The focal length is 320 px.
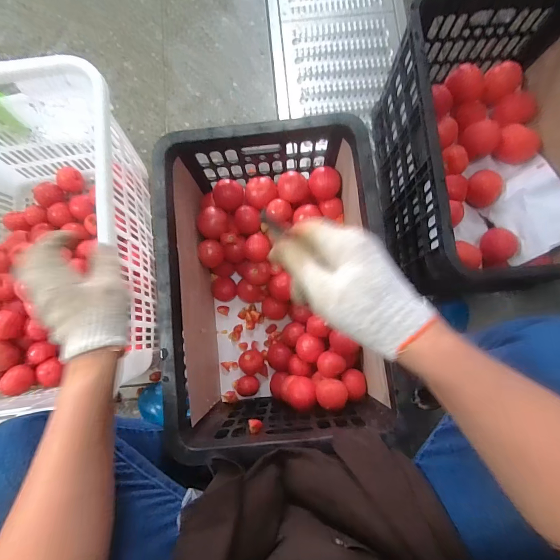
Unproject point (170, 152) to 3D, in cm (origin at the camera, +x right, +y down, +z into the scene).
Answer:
(-19.0, -22.1, 55.6)

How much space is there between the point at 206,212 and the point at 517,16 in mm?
777

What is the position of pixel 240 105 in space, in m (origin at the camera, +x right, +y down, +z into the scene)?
(-0.114, -0.500, 0.920)

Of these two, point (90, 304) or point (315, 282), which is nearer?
point (315, 282)

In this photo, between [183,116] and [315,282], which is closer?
[315,282]

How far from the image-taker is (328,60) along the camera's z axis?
962 mm

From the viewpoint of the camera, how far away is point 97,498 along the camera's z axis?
11.35 inches

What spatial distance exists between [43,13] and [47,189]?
653mm

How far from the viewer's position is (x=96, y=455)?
296mm

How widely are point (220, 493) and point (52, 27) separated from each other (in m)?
1.38

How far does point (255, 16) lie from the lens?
0.99 m

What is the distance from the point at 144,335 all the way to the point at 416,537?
1.827 ft

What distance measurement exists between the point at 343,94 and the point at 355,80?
6.3 centimetres

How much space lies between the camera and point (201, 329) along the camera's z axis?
25.28 inches

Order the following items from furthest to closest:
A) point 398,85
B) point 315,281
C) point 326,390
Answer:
point 398,85
point 326,390
point 315,281

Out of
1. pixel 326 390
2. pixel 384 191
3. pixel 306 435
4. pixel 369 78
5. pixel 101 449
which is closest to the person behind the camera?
pixel 101 449

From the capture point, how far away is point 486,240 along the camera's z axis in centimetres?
74.3

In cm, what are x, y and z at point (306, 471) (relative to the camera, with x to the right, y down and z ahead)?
(3.5, 24.6, 41.3)

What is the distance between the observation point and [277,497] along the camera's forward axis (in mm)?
409

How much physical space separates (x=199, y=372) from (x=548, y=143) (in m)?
1.03

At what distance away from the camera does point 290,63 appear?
37.49 inches

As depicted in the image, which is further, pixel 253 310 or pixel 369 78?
pixel 369 78

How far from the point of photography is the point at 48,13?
3.379 ft
